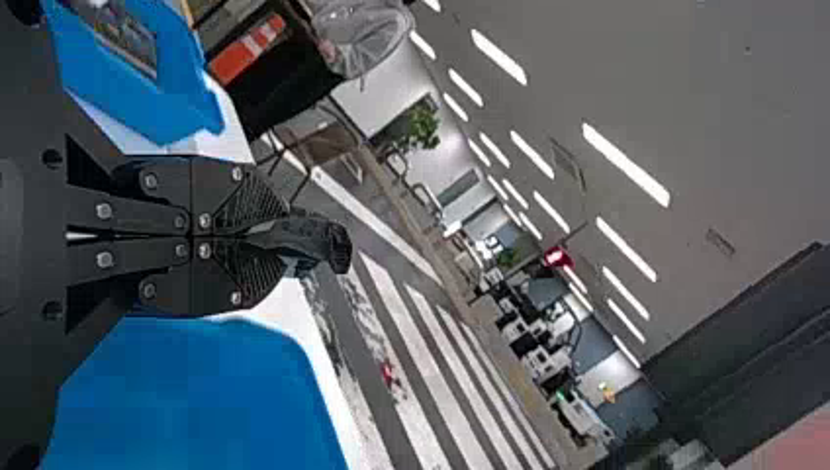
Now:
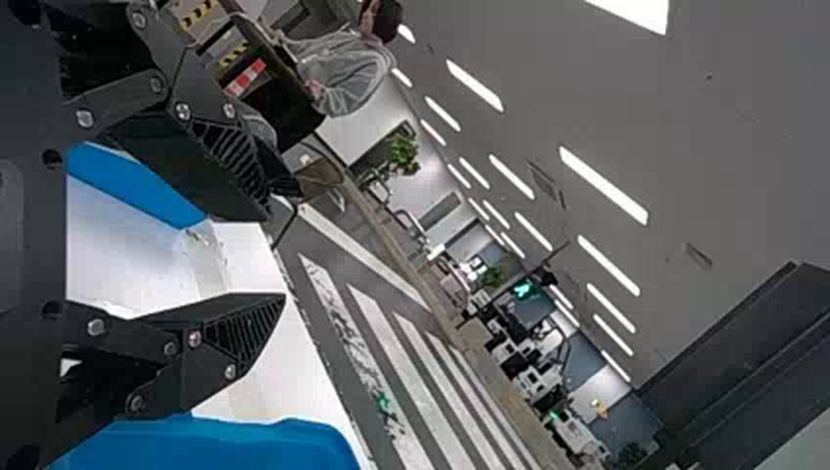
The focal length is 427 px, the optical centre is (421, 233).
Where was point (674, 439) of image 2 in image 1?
[674, 415]
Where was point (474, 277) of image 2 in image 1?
[489, 255]
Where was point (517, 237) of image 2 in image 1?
[535, 218]
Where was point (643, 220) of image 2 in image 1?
[664, 202]
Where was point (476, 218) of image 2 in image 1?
[495, 196]
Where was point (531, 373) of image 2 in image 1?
[540, 352]
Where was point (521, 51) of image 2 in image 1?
[549, 21]
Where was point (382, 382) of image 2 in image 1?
[388, 349]
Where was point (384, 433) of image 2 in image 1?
[387, 397]
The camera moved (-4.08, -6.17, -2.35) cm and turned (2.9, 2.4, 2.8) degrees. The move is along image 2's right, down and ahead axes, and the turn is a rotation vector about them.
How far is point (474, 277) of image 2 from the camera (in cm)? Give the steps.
Match in image 1: (489, 255)
Lens distortion: small
With the camera's turn undone = (489, 255) rotated by (-2.9, -2.4, -2.8) degrees = (473, 274)
Shift in y = 274 − 277 = -3 px, too small to triangulate
Estimated depth ≈ 699.3 cm
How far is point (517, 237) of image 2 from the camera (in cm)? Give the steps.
Match in image 1: (535, 218)
Lens distortion: small
With the camera's turn undone = (535, 218) rotated by (-2.9, -2.4, -2.8) degrees = (516, 235)
Shift in y = 235 − 237 = -2 px, too small to triangulate
Estimated depth ≈ 700.8 cm
